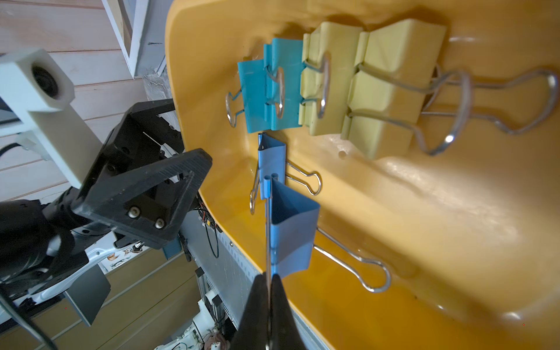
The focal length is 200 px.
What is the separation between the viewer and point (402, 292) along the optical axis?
0.13m

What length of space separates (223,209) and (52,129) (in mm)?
137

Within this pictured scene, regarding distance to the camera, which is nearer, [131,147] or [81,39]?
[131,147]

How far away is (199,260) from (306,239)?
69.9cm

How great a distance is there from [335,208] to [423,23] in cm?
11.6

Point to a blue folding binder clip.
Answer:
(292, 231)

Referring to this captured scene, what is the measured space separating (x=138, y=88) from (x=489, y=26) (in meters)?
0.65

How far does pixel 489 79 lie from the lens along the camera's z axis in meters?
0.08

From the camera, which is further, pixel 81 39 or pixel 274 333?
pixel 81 39

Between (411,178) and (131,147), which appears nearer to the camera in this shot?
(411,178)

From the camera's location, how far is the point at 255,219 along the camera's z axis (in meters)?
0.19

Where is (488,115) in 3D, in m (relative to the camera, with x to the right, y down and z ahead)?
(0.089, -0.021, 0.079)

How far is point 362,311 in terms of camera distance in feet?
0.40

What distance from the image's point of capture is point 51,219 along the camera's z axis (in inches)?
6.54

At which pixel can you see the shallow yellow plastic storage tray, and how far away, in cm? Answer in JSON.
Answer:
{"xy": [425, 212], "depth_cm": 11.0}

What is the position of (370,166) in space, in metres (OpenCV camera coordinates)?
(0.064, -0.004, 0.124)

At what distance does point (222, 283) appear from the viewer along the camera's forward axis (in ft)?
1.88

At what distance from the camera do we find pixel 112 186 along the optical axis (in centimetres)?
12.5

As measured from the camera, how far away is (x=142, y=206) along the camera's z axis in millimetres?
141
